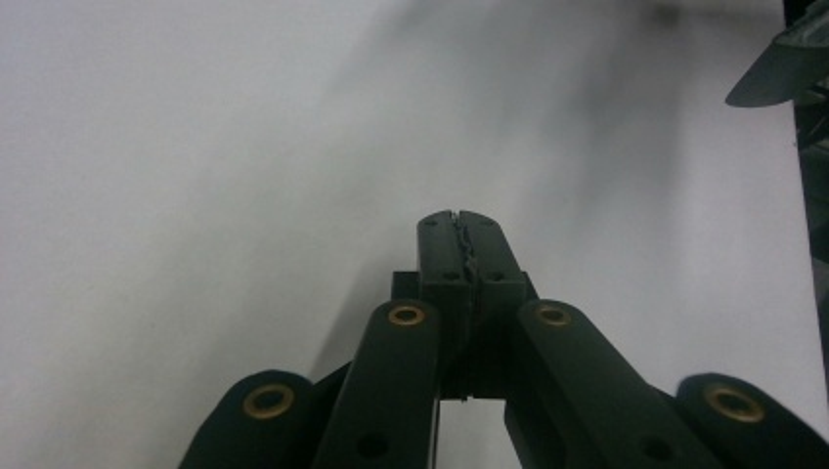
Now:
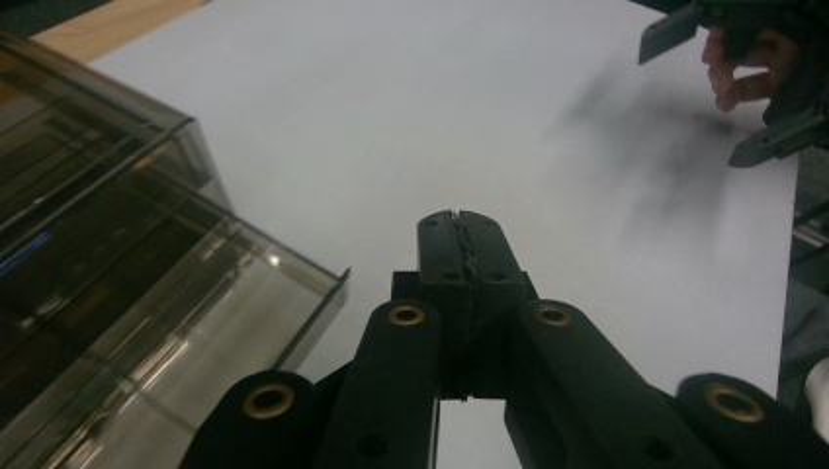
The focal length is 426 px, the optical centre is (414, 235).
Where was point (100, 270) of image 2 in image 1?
out of view
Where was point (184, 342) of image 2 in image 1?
out of view
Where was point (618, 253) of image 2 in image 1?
hidden
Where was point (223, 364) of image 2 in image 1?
out of view
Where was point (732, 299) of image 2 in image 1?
hidden
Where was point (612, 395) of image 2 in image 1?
on the gripper
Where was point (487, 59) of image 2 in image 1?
out of view
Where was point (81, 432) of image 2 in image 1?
out of view
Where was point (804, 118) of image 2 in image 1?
moved
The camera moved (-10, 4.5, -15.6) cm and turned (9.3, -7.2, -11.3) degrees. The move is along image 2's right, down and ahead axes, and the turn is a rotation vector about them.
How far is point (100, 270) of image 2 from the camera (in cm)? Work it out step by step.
Same point in image 1: out of view, so can't triangulate
Depth by eye ≈ 15.3 cm
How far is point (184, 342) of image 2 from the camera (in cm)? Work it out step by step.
Same point in image 1: out of view, so can't triangulate
Depth by eye ≈ 21.3 cm
